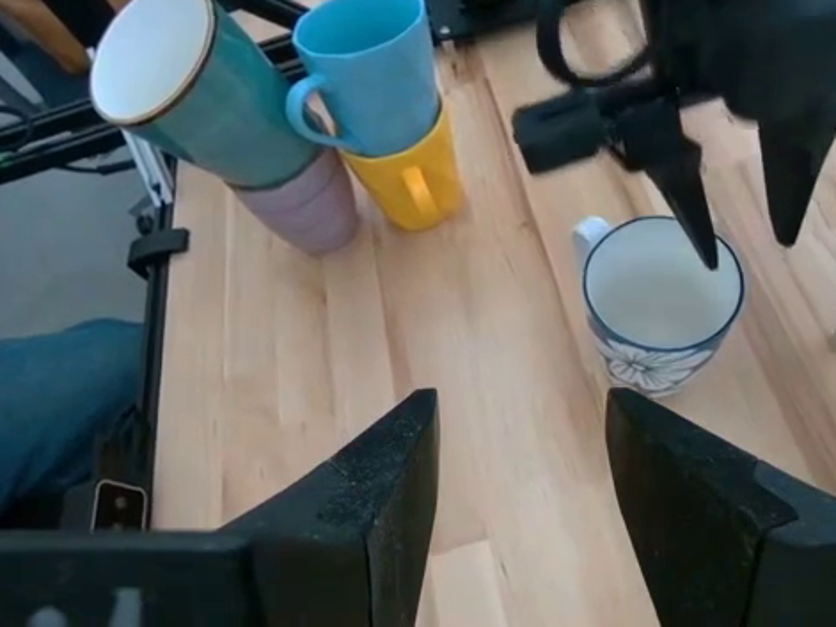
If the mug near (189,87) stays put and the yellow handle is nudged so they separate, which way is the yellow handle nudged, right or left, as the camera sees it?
Right
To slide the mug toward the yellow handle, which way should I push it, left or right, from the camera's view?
Right
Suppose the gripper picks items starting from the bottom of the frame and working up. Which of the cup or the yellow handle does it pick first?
The yellow handle
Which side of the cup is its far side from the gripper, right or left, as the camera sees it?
Left
